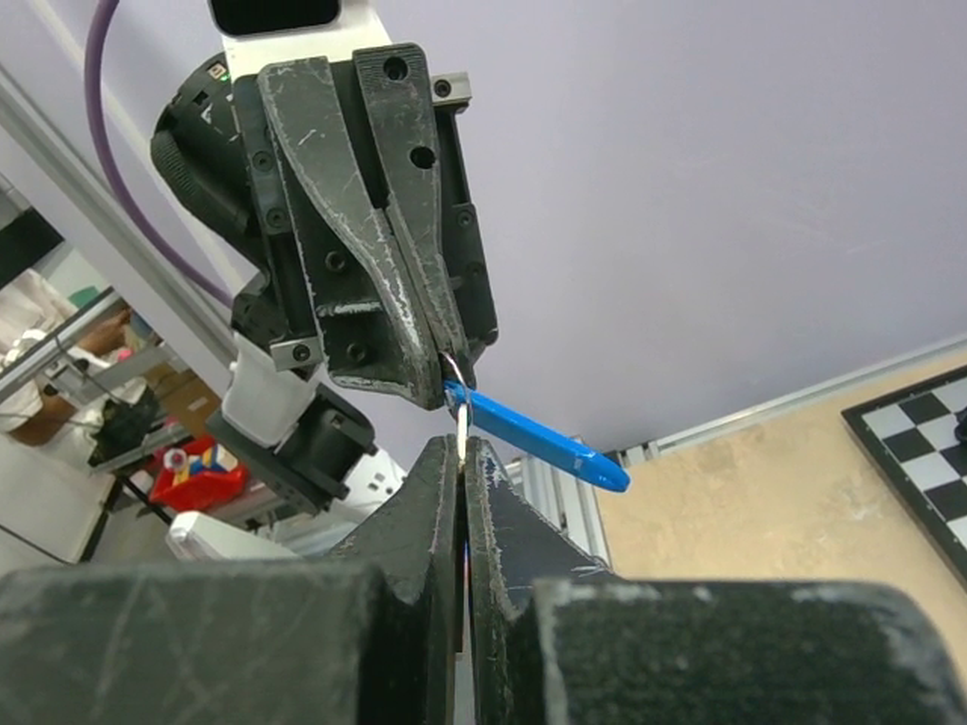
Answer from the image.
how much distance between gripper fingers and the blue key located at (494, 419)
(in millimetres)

17 millimetres

